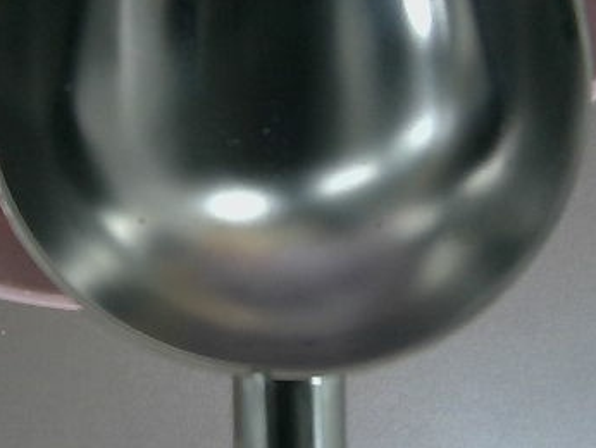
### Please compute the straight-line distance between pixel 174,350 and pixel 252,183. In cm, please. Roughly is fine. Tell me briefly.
~3 centimeters

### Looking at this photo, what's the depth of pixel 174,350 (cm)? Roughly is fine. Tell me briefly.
That's 13 centimeters.

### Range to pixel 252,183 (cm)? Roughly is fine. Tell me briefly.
It's roughly 12 centimeters from the lens.

